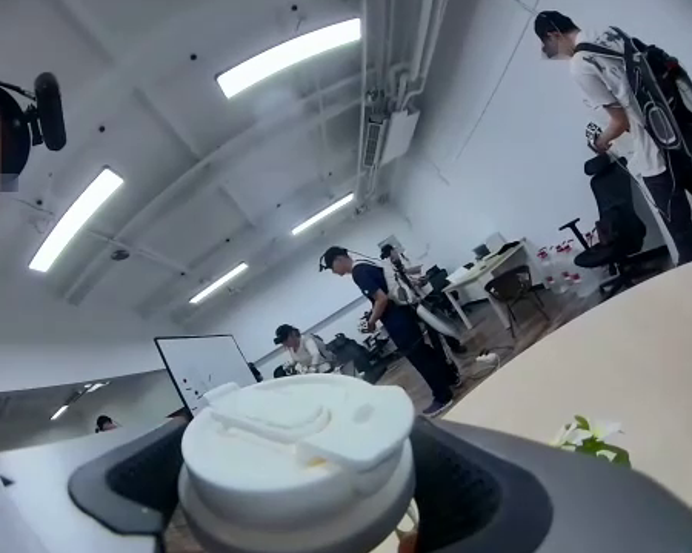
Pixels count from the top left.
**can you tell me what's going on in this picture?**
a tilted view of a white room where people in dark caps, some wearing backpack-like gear, are standing or working around desks and chairs, with a white lidded container held up close to the camera.

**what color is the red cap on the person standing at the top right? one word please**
black

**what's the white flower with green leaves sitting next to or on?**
the pale round-edged table

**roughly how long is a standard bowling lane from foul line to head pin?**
about 60 feet

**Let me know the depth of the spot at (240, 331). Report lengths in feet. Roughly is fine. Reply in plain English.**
The camera is 14 ft from the spot at (240, 331).

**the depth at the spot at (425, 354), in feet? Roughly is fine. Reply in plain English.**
Roughly 6 ft from the viewpoint.

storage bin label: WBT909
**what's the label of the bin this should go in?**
WBT909

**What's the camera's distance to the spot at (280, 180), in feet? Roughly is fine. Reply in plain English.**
Roughly 11 ft.

